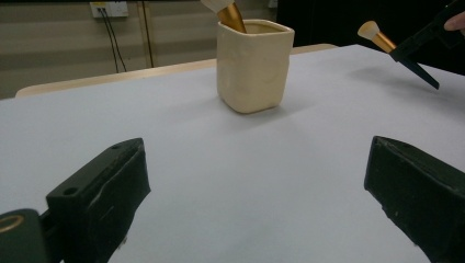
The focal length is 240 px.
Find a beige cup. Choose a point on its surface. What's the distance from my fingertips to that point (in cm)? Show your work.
Where the fingertips would meet: at (253, 147), depth ≈ 11.4 cm
Beige cup: at (253, 52), depth ≈ 27.8 cm
Ahead = object depth − fingertip depth = 27.8 − 11.4 = 16.4 cm
Right of the fingertips ≈ 1.5 cm
Down from the fingertips ≈ -10.1 cm
Distance = √(ahead² + right² + down²) = √(16.4² + 1.5² + (-10.1)²) = 19.3 cm
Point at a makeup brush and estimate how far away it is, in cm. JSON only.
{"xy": [231, 19], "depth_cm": 29.8}
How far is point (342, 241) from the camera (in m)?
0.186
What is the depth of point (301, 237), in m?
0.187
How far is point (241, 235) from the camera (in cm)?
18.6
